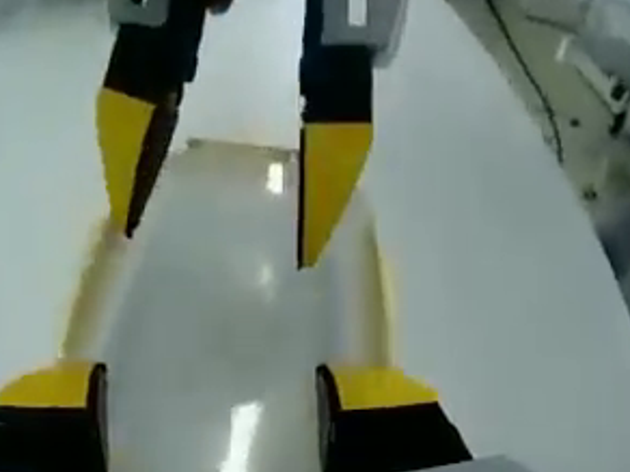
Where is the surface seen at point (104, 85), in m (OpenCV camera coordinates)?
(-0.065, -0.046, 0.126)

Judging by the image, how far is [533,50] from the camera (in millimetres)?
2633

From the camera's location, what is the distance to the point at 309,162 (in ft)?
0.447

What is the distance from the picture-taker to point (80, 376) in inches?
3.68

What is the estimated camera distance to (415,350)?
0.779 ft

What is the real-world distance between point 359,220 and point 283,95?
0.493 ft

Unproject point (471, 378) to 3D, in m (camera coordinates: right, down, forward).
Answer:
(0.087, 0.078, 0.230)

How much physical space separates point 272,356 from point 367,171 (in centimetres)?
16.1

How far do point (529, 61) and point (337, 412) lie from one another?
297.9 centimetres

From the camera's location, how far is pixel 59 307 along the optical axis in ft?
0.696

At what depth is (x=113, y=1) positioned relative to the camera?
0.394 ft

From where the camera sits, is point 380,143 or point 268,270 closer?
point 268,270

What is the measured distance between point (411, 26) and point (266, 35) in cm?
20.4

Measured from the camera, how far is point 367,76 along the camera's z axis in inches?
5.16

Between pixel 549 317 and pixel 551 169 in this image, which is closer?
pixel 549 317

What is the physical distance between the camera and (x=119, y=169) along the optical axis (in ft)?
0.442

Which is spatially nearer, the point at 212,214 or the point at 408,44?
the point at 212,214

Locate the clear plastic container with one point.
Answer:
(227, 345)
